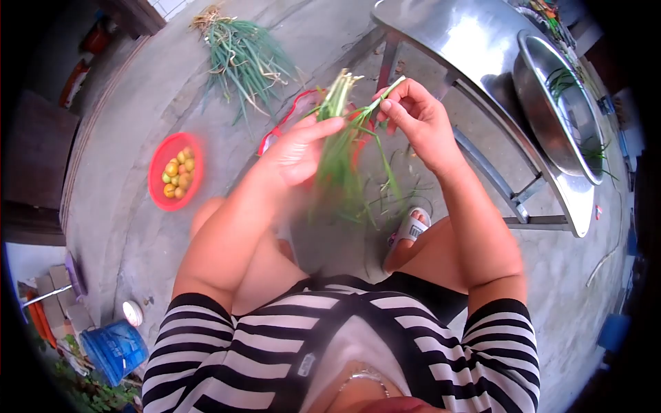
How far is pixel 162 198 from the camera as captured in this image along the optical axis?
572mm

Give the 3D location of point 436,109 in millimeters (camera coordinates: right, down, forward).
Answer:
(136, -117, 218)

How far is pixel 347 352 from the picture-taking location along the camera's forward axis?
0.630 ft

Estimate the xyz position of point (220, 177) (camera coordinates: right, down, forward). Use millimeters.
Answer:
(-356, -89, 643)

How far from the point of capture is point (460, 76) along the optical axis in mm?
281

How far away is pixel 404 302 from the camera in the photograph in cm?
24.0

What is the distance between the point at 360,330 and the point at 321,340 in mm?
47

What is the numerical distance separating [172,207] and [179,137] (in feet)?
0.811

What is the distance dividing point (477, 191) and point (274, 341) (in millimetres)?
311

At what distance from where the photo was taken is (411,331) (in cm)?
19.1

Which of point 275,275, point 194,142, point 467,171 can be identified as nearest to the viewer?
point 467,171

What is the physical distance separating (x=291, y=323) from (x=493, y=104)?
479 millimetres

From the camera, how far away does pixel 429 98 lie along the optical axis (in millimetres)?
217

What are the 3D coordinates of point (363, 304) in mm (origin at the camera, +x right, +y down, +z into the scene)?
(47, 128, 249)

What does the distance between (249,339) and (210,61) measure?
0.840 metres

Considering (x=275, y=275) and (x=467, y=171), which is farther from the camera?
(x=275, y=275)

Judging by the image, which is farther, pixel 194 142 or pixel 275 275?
pixel 194 142

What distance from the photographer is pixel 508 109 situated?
0.278 meters

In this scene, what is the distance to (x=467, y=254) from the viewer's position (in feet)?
0.901

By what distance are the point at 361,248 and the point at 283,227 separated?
32.0 centimetres

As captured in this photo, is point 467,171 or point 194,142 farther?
point 194,142

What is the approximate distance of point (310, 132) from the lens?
27.0cm

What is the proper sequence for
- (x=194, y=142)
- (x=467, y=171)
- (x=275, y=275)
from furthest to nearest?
(x=194, y=142)
(x=275, y=275)
(x=467, y=171)
